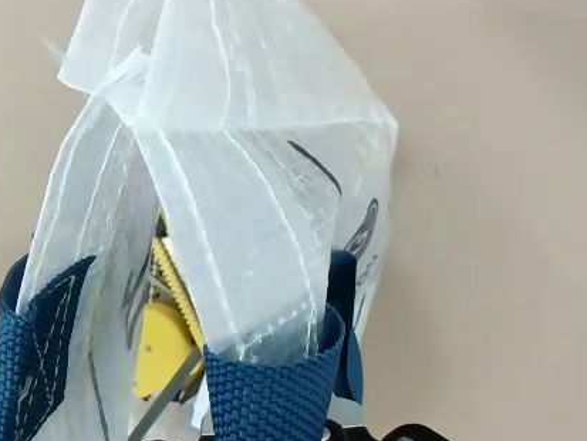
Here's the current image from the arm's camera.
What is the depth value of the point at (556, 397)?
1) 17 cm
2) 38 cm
2
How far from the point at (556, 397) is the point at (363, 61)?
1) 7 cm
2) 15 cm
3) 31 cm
3
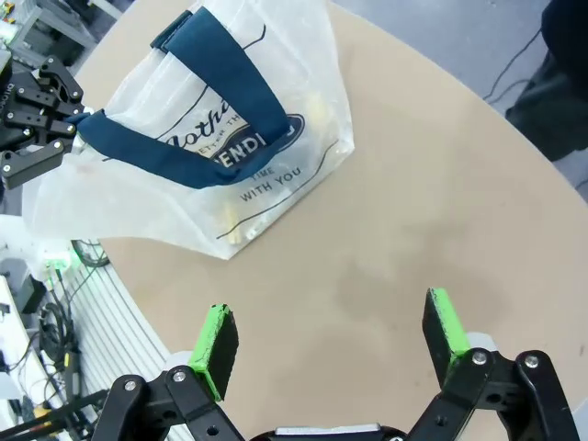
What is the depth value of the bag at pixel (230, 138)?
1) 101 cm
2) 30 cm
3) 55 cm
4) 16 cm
2
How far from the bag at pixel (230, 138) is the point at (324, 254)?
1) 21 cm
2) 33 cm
1
